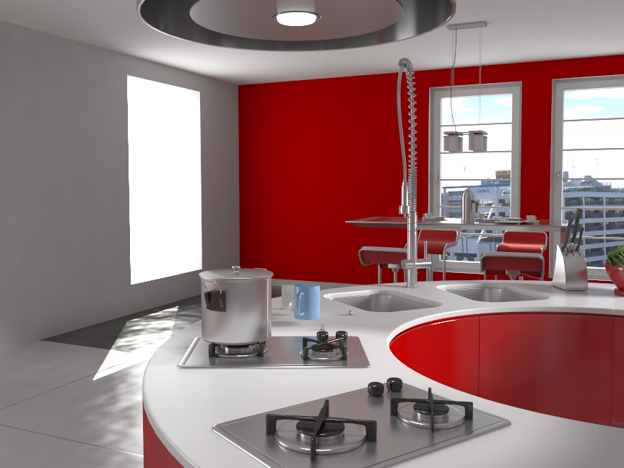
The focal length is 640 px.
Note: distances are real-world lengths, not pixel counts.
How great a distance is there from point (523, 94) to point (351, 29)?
5983 millimetres

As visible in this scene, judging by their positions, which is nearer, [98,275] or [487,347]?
[487,347]

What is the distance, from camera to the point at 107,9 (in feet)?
15.2

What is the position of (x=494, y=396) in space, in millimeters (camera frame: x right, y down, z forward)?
(637, 567, 2278)

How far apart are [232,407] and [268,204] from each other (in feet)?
23.1

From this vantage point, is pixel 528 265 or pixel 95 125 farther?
pixel 95 125

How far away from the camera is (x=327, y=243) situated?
26.0ft

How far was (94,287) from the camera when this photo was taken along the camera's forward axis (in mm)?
5965

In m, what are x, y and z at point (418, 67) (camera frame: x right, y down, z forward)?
(1.19, -1.85, 7.13)

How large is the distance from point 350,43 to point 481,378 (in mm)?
1272

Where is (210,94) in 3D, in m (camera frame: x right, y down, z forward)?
(-1.23, -1.68, 7.68)

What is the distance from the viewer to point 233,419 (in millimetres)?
1159

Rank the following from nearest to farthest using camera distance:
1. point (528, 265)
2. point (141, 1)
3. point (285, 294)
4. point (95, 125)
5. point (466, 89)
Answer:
1. point (141, 1)
2. point (285, 294)
3. point (528, 265)
4. point (95, 125)
5. point (466, 89)

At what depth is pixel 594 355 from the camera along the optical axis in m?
2.26

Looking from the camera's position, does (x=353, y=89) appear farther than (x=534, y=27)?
Yes

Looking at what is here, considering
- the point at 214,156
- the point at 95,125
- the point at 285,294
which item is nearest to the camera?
the point at 285,294

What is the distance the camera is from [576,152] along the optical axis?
22.5 feet

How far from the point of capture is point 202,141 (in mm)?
7553

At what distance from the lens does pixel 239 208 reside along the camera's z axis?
8400mm

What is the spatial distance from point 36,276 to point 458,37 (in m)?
4.19

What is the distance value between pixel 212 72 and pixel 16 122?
9.02 feet

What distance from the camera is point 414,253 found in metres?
2.65

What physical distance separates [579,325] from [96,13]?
13.3 ft
